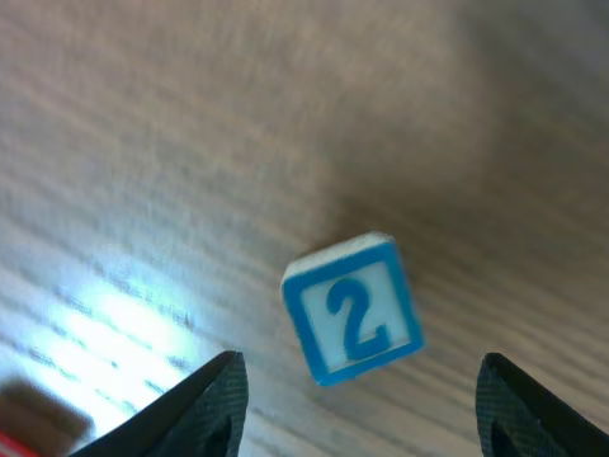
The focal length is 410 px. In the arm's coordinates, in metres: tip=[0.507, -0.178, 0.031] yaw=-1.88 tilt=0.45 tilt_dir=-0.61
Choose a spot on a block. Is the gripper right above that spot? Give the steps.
Block: pixel (345, 286)
Going straight down, the gripper lands at: (350, 365)
Offset right in the picture: about -0.001 m
Offset up in the picture: about 0.020 m
Picture right, in the arm's axes = (cos(yaw), sin(yaw)) = (cos(-1.88), sin(-1.88)) = (-0.304, -0.953)
Picture up, in the arm's axes = (-sin(yaw), cos(yaw)) = (0.953, -0.304)
Move = offset right * picture right + offset up * picture up = -0.001 * (-0.304, -0.953) + 0.020 * (0.953, -0.304) = (0.019, -0.005) m
New position = tip + move = (0.507, -0.178) + (0.019, -0.005) = (0.526, -0.183) m
Length of the move = sqrt(0.019^2 + (-0.005)^2) = 0.01965 m
Lined up (within 0.02 m)? 0.01965 < 0.02, so yes
